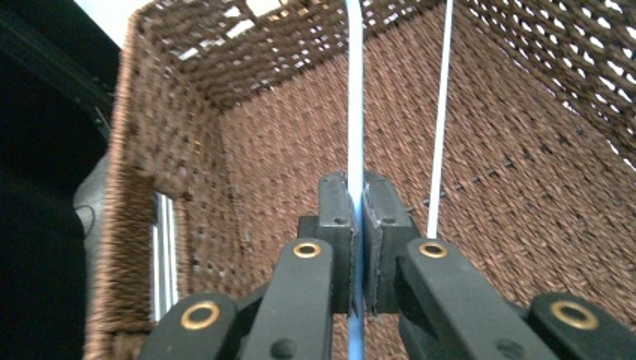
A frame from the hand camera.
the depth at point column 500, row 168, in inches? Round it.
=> ~8 in
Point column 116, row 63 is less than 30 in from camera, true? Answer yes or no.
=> no
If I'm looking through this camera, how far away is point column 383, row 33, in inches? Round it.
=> ~12 in
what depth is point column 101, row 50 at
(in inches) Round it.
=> ~39 in
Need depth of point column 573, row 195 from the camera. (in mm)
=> ~194 mm
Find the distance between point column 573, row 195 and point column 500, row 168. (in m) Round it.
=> ~0.04 m
